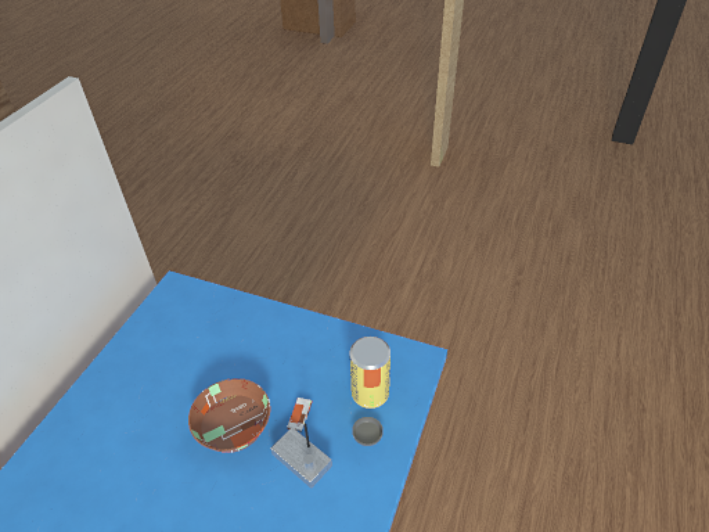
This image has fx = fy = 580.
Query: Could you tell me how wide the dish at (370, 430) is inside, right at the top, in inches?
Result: 1.9
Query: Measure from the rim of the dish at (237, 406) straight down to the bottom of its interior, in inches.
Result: 1.2
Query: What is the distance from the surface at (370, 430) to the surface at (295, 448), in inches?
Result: 5.0
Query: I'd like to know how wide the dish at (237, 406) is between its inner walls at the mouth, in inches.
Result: 5.1
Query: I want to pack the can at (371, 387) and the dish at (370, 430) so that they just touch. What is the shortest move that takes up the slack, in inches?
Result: 0.8
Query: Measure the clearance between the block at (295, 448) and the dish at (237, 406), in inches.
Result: 1.1
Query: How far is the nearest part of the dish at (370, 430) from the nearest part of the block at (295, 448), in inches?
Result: 2.1
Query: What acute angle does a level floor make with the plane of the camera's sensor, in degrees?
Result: 45
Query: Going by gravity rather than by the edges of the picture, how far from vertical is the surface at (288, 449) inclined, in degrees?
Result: 89
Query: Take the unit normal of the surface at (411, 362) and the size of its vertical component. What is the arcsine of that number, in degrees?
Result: 90
